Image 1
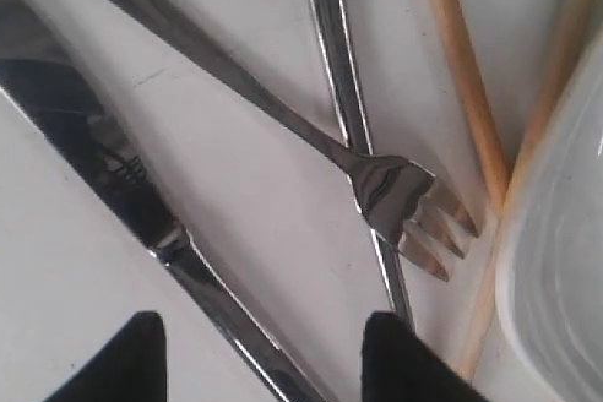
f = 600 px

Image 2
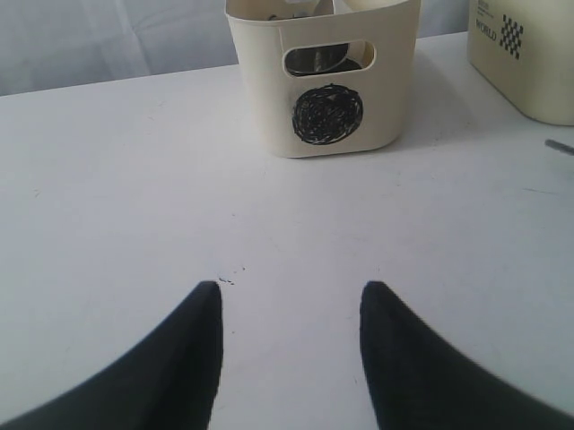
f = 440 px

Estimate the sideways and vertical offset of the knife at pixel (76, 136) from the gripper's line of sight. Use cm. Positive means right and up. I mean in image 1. [-4.5, 3.4]
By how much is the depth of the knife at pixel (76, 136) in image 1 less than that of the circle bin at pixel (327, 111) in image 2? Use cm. 26.0
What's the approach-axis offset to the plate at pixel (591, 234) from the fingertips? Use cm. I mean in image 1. 7.4
